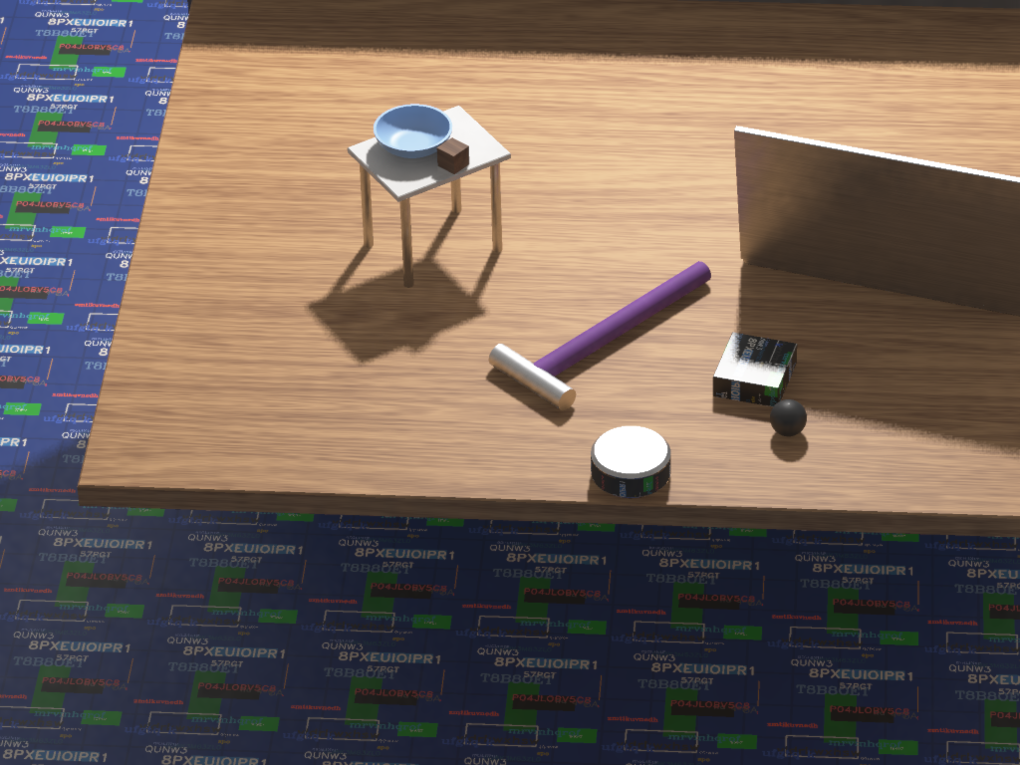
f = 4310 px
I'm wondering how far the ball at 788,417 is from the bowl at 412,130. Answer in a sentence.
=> The distance is about 0.57 metres.
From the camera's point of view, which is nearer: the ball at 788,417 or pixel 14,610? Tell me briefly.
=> The ball at 788,417, I think.
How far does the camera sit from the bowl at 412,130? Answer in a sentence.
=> It's 4.83 metres away.
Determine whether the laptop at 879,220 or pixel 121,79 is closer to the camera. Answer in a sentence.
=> The laptop at 879,220 is closer to the camera.
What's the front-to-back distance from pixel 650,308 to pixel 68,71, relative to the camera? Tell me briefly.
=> Around 1.49 metres, I think.
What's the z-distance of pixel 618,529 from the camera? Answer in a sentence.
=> I'd say 5.45 metres.
